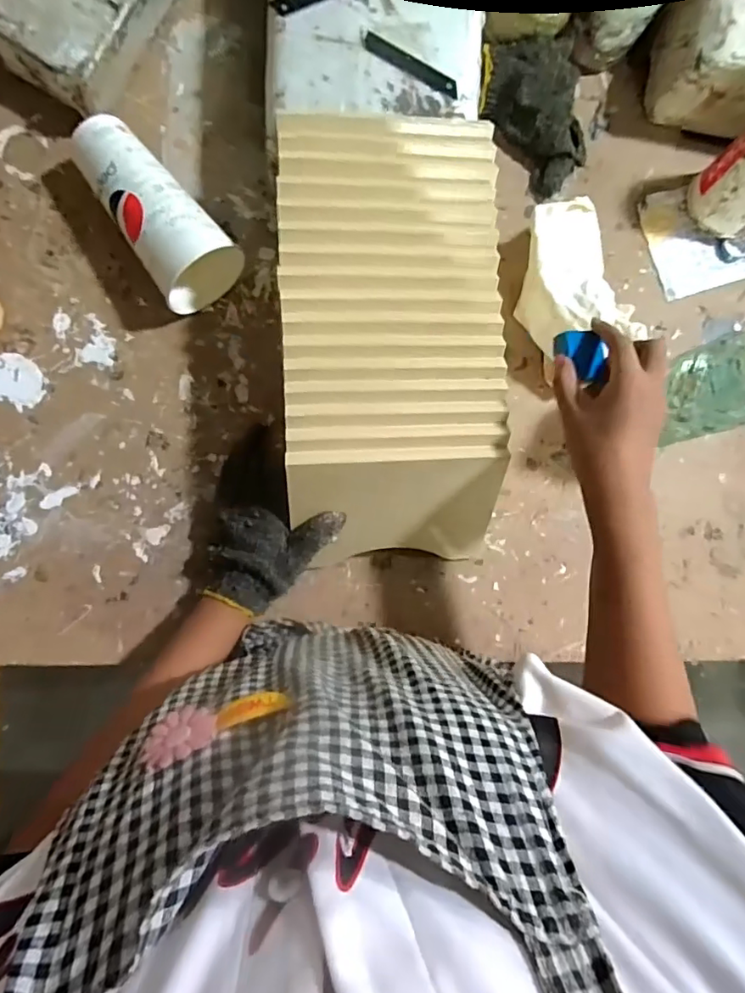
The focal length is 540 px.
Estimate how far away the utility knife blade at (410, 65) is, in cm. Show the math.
Opposite edges: (363, 37), (457, 93)
Physical size ≈ 9.9 cm
Size in the image = √((457 - 363)² + (93 - 37)²) = 109 px
Depth = focal length · physical size / size in the image = 540 · 9.9 / 109 = 49.0 cm
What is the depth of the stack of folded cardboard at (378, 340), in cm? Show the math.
Opposite edges: (383, 116), (402, 550)
Physical size ≈ 41.1 cm
Size in the image = √((402 - 383)² + (550 - 116)²) = 434 px
Depth = focal length · physical size / size in the image = 540 · 41.1 / 434 = 51.1 cm
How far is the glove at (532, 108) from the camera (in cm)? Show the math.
Opposite edges: (526, 37), (539, 201)
Physical size ≈ 17.5 cm
Size in the image = √((539 - 526)² + (201 - 37)²) = 165 px
Depth = focal length · physical size / size in the image = 540 · 17.5 / 165 = 57.3 cm
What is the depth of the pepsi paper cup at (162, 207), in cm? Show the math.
Opposite edges: (97, 114), (220, 299)
Physical size ≈ 20.7 cm
Size in the image = √((220 - 97)² + (299 - 114)²) = 222 px
Depth = focal length · physical size / size in the image = 540 · 20.7 / 222 = 50.4 cm
